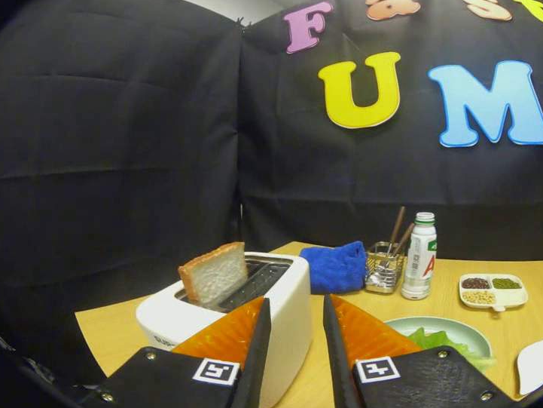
does pixel x=213, y=49 exceed 460 mm in distance from the camera
Reply YES or NO.
YES
Given 470 mm, is the white toaster @ x=278, y=312 nearer the camera than that? Reply YES or NO.
YES
Measure the straight-line distance from the white toaster @ x=278, y=312 to pixel x=452, y=271. Give it in mm. Answer in a sentence.
That's roughly 552 mm.
Find the depth of the pale green plate @ x=455, y=327. Give it in mm. Answer in a sentence.
Its depth is about 243 mm.
How do the white bottle @ x=419, y=256 and pixel x=224, y=179 compare, which is closer to the camera? Answer in a sentence.
Pretty sure it's the white bottle @ x=419, y=256.
How far off is pixel x=452, y=271 from whoever took this picture? Give it in mm. Tell me briefly.
Somewhere near 487 mm.
